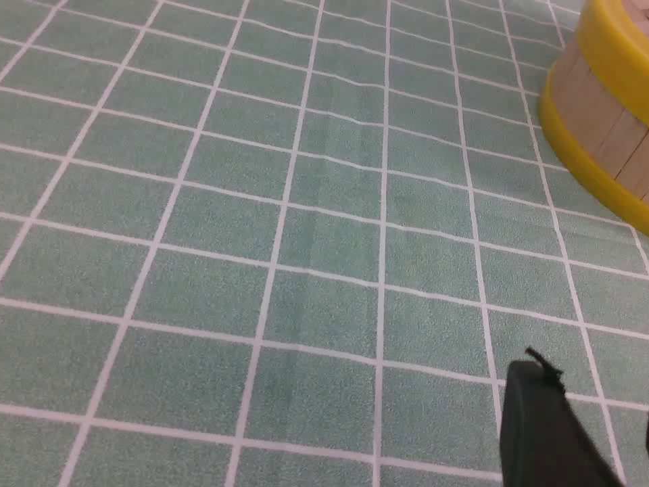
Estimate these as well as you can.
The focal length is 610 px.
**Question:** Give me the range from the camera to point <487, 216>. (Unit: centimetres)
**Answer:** 31.6 centimetres.

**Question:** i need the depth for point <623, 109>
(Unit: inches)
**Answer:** 12.6 inches.

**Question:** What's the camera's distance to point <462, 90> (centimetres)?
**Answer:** 40.0 centimetres.

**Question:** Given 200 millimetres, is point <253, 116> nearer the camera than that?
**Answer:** No.

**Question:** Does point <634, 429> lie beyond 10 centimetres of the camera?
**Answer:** Yes.

